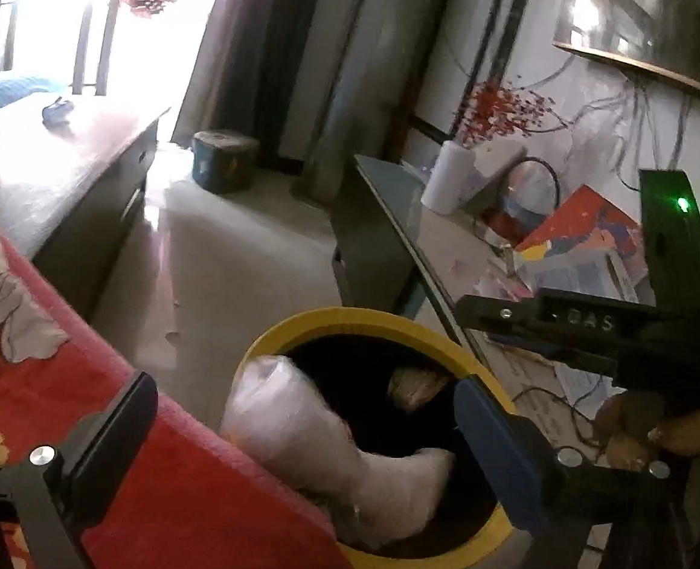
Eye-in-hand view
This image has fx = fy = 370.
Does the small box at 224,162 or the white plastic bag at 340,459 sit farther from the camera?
small box
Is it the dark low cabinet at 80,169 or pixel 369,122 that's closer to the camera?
dark low cabinet at 80,169
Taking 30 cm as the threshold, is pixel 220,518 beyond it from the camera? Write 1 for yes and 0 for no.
0
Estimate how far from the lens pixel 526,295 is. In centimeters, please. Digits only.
66.9
